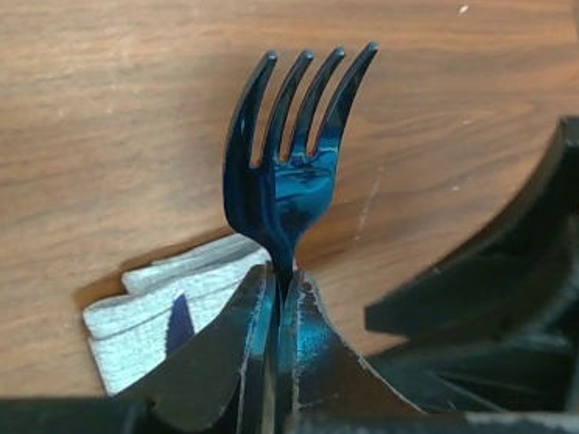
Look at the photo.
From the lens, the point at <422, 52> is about 12.2 in away.
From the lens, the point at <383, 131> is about 12.1 in away.
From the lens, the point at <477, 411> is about 8.3 in away.
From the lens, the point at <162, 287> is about 9.8 in away.
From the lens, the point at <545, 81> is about 13.9 in away.
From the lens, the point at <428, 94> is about 12.5 in away.
